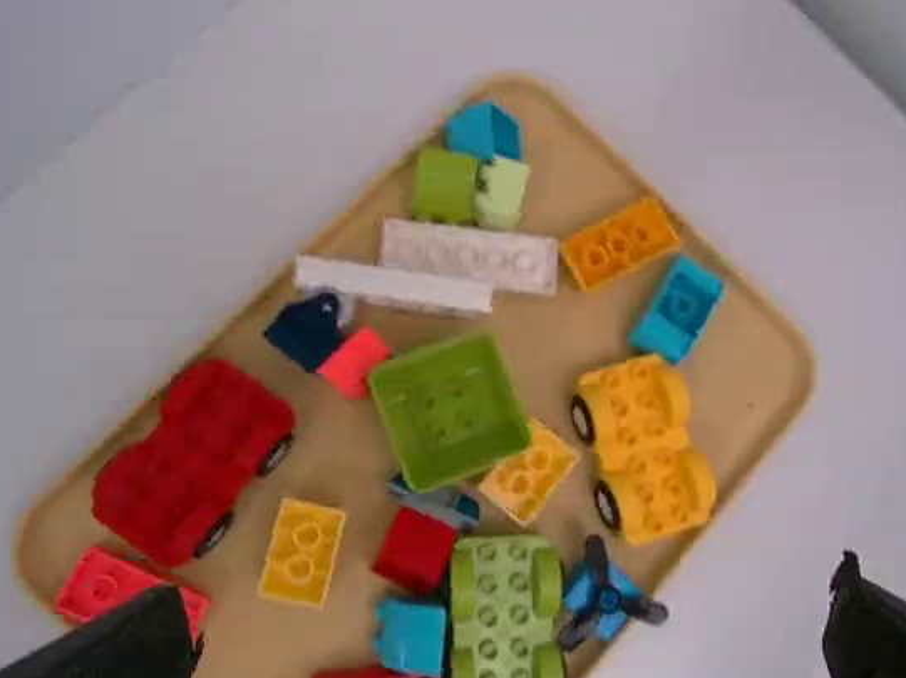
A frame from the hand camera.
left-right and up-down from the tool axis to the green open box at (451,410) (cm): left: 2.9, down: 9.0
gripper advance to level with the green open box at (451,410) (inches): 8.9
